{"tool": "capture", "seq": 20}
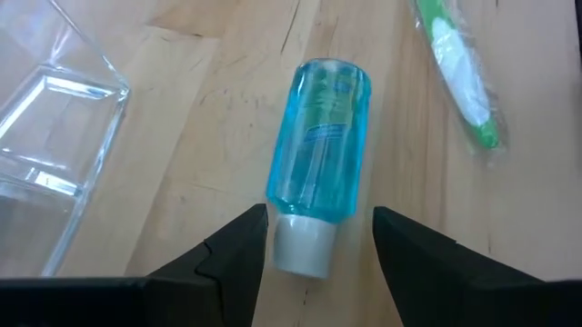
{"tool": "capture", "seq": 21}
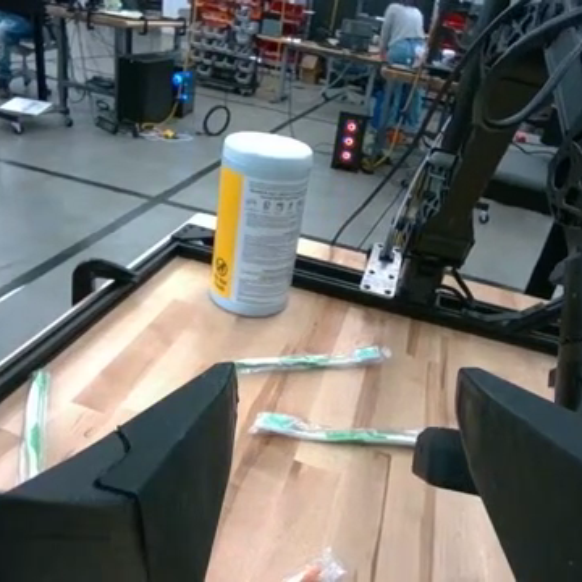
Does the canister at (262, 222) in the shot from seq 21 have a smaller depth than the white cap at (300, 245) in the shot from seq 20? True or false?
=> False
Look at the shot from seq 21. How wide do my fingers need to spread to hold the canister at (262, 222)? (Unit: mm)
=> 105 mm
